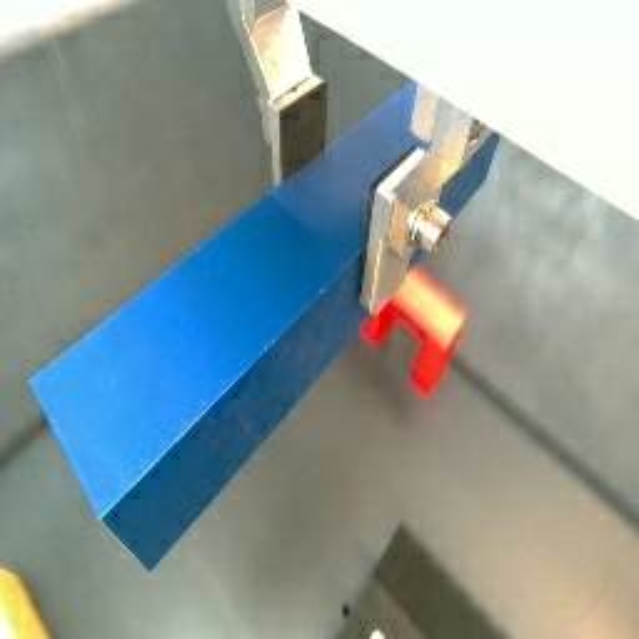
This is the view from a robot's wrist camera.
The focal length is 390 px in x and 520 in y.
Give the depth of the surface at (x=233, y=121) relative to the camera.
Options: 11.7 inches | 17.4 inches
17.4 inches
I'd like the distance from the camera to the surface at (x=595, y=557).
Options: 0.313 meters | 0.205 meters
0.313 meters
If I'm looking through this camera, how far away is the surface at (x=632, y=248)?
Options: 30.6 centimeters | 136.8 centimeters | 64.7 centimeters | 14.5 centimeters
30.6 centimeters
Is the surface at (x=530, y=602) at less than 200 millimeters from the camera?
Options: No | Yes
No
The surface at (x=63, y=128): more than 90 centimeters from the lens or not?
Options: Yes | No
No
